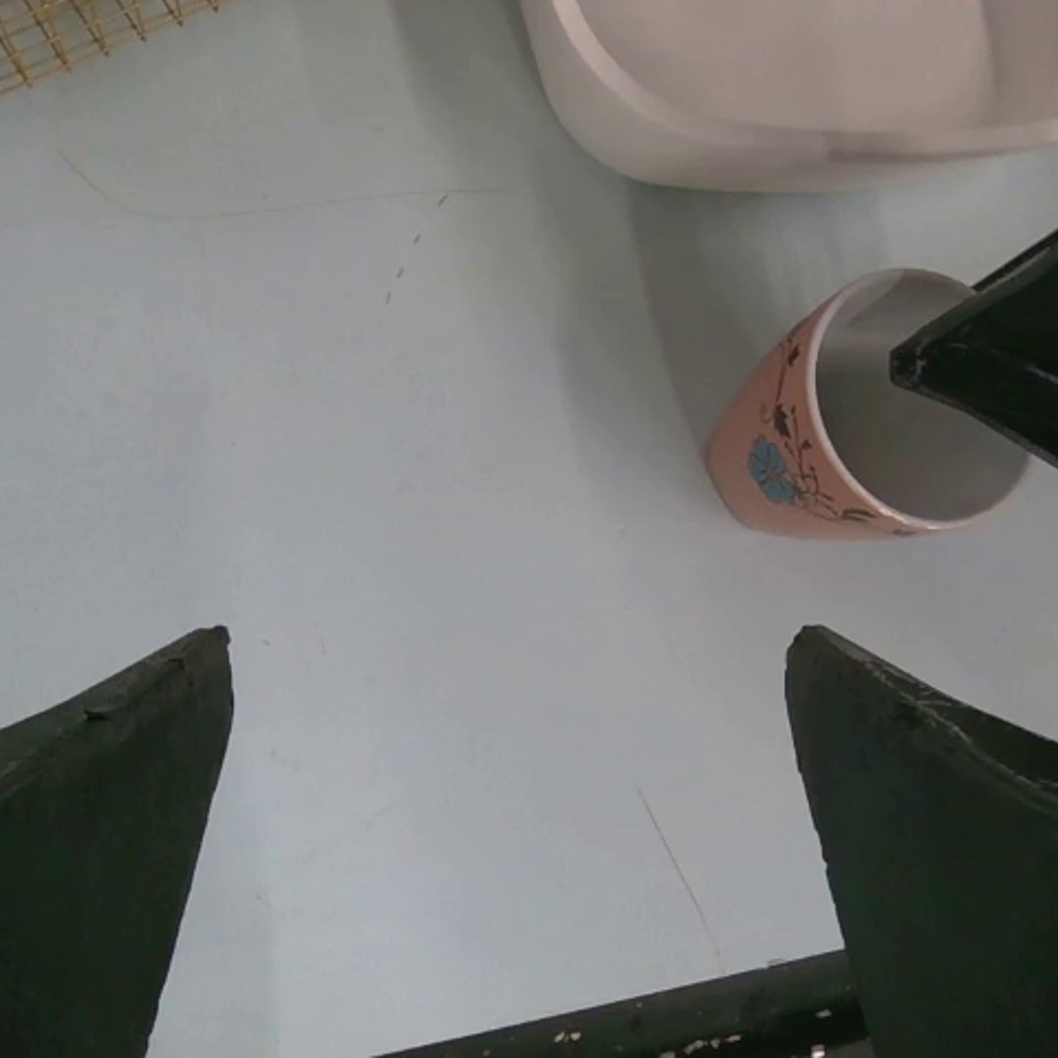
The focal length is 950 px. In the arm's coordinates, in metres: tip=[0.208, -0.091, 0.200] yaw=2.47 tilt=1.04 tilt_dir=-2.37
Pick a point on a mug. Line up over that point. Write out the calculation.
Mug: pixel (838, 474)
Where the gripper would land: (396, 668)
Offset right in the picture ≈ 0.119 m
Offset up in the picture ≈ 0.054 m
Picture right, in the arm's axes = (cos(yaw), sin(yaw)) = (cos(2.47), sin(2.47)) = (-0.783, 0.622)
Picture up, in the arm's axes = (-sin(yaw), cos(yaw)) = (-0.622, -0.783)
Move = offset right × picture right + offset up × picture up = 0.119 × (-0.783, 0.622) + 0.054 × (-0.622, -0.783) = (-0.127, 0.032) m
Target = tip + move = (0.208, -0.091) + (-0.127, 0.032) = (0.081, -0.059) m
Length of the move = √((-0.127)² + 0.032²) = 0.131 m
Lined up already (within 0.02 m)? 0.131 ≥ 0.02, so no
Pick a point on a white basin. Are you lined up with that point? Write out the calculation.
White basin: pixel (721, 93)
Where the gripper would land: (396, 668)
Offset right in the picture ≈ 0.134 m
Offset up in the picture ≈ 0.241 m
Picture right, in the arm's axes = (cos(yaw), sin(yaw)) = (cos(2.47), sin(2.47)) = (-0.783, 0.622)
Picture up, in the arm's axes = (-sin(yaw), cos(yaw)) = (-0.622, -0.783)
Move = offset right × picture right + offset up × picture up = 0.134 × (-0.783, 0.622) + 0.241 × (-0.622, -0.783) = (-0.255, -0.105) m
Target = tip + move = (0.208, -0.091) + (-0.255, -0.105) = (-0.047, -0.196) m
Length of the move = √((-0.255)² + (-0.105)²) = 0.276 m
Lined up (within 0.02 m)? 0.276 ≥ 0.02, so no
